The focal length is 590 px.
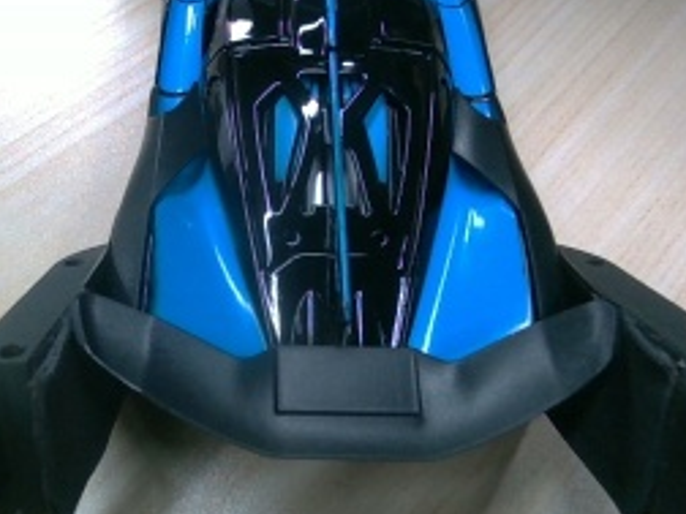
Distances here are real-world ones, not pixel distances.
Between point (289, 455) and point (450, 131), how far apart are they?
0.051 m

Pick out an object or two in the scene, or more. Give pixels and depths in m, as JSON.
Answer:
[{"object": "car", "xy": [333, 164], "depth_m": 0.080}]

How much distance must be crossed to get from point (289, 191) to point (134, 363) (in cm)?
3.0

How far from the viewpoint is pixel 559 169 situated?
135 millimetres

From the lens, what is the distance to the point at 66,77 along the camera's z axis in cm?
13.3

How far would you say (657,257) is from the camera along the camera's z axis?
0.414ft

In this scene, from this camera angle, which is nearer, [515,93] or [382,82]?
[382,82]

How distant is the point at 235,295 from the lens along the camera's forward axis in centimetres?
7.4

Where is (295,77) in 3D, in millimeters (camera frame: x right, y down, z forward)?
(-7, -26, 85)

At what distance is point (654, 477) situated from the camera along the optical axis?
2.71 inches

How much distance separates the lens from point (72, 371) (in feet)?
0.216

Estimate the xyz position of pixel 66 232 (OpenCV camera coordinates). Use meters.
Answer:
(-0.056, -0.005, 0.113)

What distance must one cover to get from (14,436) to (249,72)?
57 millimetres

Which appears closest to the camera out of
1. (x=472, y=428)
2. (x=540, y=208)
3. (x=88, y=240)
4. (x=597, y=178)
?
(x=472, y=428)

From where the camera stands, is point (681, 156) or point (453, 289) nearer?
point (453, 289)

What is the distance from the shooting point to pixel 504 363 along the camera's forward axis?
0.225 feet

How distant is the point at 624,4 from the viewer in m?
0.165
